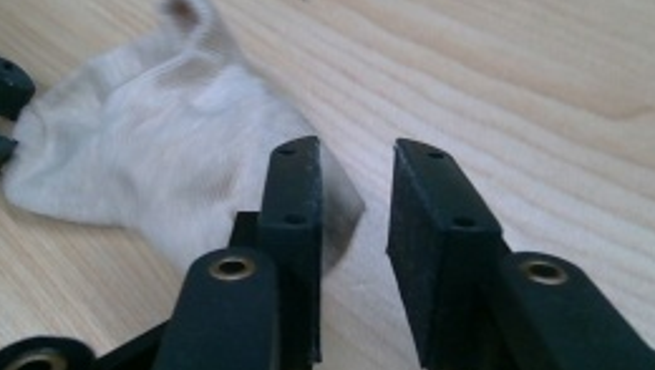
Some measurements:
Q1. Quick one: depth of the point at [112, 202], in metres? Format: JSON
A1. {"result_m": 0.171}

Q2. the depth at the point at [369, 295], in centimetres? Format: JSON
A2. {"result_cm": 15.2}

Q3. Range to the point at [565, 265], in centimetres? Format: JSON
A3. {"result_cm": 7.2}

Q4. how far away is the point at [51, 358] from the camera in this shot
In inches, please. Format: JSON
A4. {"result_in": 2.3}

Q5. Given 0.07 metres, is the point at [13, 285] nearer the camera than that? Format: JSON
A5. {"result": false}

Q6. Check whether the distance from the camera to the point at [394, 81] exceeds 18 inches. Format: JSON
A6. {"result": false}

